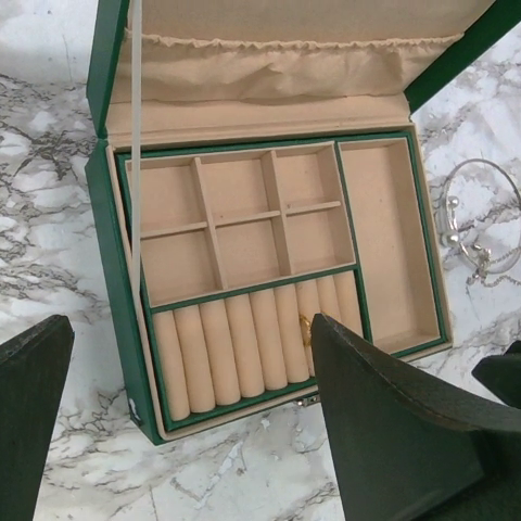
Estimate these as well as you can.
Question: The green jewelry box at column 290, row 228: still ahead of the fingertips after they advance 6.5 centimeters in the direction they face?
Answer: yes

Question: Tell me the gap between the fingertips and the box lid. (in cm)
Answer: 16.4

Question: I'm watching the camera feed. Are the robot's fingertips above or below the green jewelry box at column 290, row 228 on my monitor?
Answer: below

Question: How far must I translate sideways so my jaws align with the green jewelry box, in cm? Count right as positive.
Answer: 6.0

